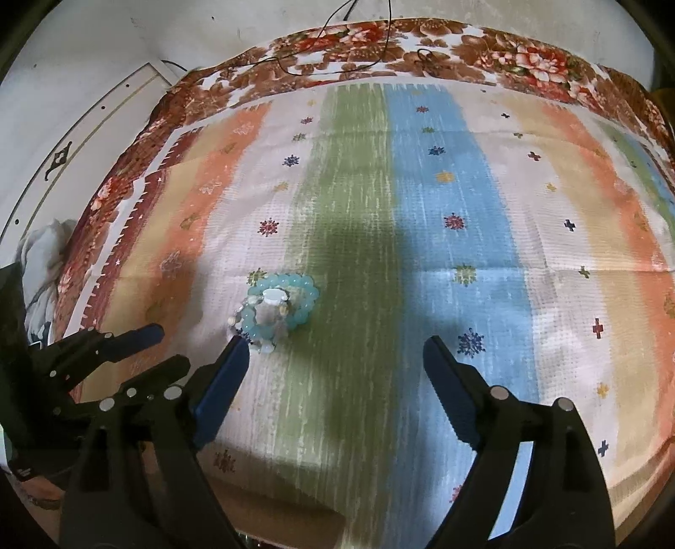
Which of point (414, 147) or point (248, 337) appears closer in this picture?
point (248, 337)

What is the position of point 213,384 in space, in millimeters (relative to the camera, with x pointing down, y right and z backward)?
(39, -43, -77)

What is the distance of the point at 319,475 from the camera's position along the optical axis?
0.490ft

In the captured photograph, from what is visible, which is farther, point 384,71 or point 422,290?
point 384,71

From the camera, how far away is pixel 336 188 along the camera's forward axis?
28.0cm

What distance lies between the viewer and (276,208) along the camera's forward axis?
282mm

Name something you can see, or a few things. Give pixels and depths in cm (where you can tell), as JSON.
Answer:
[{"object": "striped cloth", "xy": [422, 220], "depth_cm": 23.9}, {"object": "beaded bracelets", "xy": [276, 308]}]

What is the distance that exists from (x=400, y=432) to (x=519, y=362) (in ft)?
0.350

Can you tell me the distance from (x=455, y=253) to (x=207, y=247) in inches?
10.51

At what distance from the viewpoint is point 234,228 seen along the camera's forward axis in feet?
0.923

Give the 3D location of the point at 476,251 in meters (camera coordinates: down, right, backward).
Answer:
(-0.019, 0.126, -0.210)

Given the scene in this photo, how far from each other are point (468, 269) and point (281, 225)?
19.1 centimetres

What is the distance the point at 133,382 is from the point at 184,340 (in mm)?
119

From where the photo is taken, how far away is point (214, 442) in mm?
170

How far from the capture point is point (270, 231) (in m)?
0.269

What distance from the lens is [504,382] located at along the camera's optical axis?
0.506 ft

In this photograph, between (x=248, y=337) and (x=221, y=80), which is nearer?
(x=248, y=337)

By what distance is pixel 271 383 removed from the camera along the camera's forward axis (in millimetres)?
191
